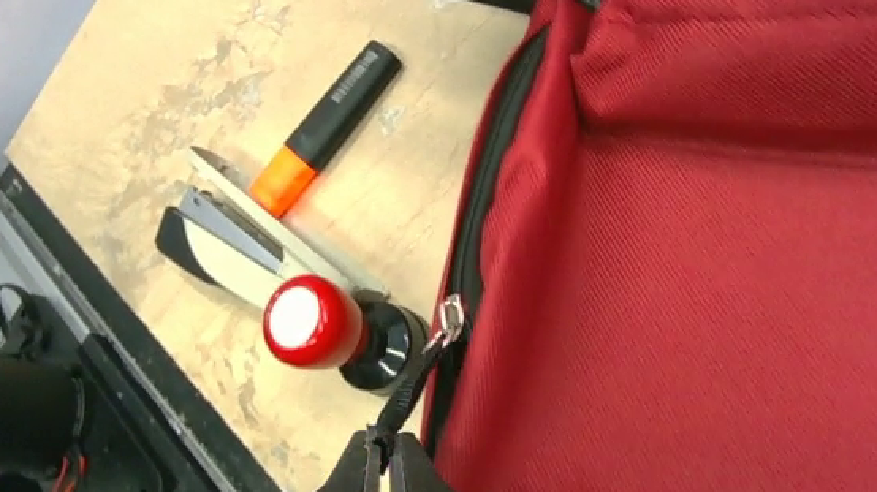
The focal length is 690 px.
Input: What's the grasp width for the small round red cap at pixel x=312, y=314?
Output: I'd say 3.8 cm.
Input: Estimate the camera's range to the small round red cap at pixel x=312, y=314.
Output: Maybe 25.4 cm.
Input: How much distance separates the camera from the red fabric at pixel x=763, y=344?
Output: I'd say 18.6 cm.
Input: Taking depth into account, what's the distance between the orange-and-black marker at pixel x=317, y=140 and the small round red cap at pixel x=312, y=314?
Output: It's about 13.7 cm.
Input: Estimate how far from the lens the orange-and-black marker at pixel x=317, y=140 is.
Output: Its depth is about 36.1 cm.
